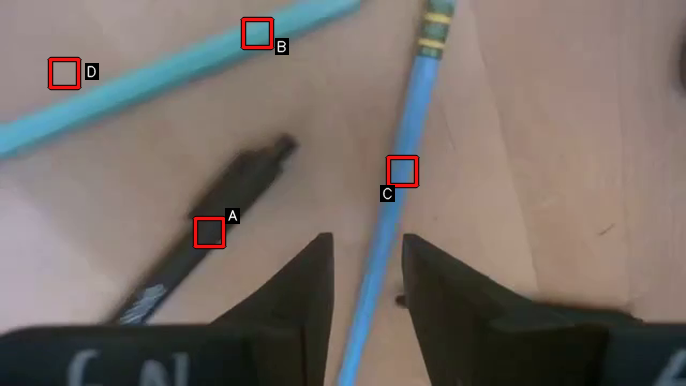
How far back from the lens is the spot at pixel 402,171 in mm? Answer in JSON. {"answer_mm": 124}
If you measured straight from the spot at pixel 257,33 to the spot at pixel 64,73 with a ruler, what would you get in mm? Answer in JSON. {"answer_mm": 52}
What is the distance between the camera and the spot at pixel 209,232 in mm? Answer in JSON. {"answer_mm": 114}
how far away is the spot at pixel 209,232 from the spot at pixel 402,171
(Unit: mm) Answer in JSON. {"answer_mm": 69}
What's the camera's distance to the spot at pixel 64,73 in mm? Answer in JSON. {"answer_mm": 91}
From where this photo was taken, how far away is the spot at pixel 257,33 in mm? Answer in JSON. {"answer_mm": 95}
